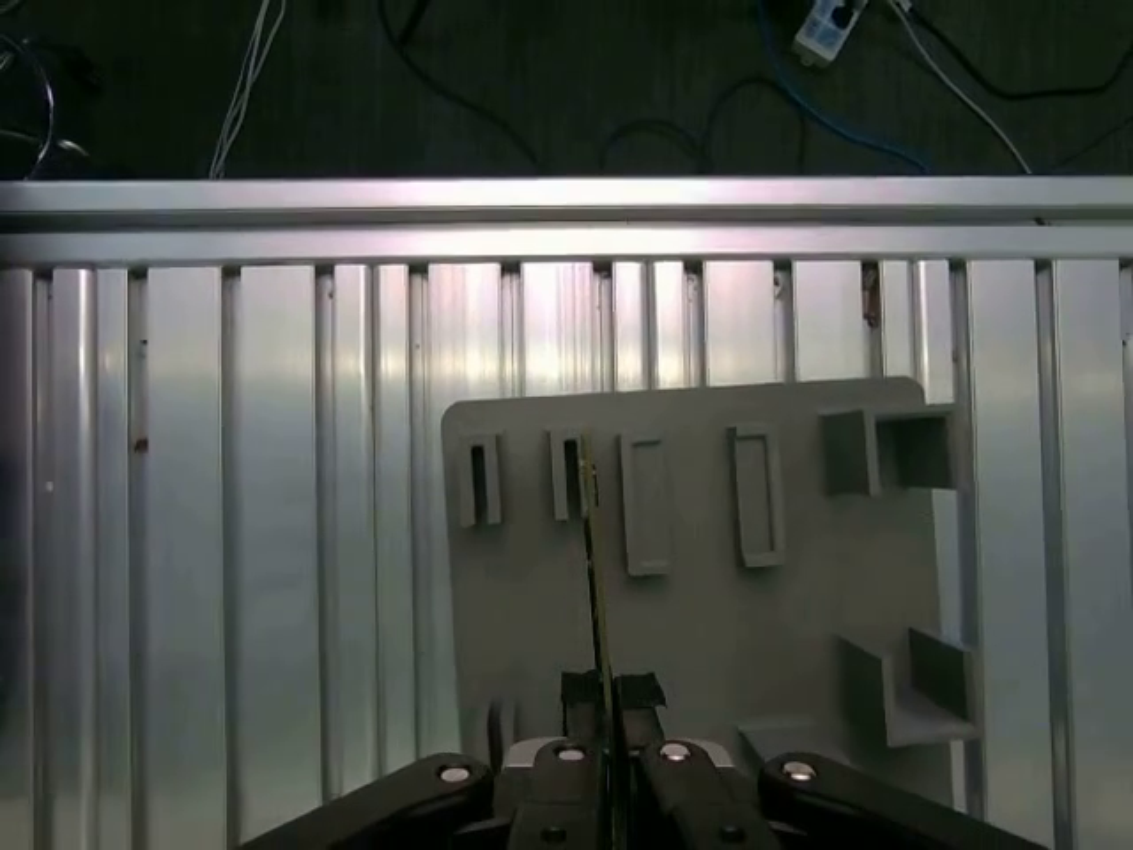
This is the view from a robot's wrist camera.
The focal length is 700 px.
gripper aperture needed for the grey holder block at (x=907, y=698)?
Approx. 4.9 centimetres.

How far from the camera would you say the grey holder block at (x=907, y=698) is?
Approx. 28.6 centimetres.

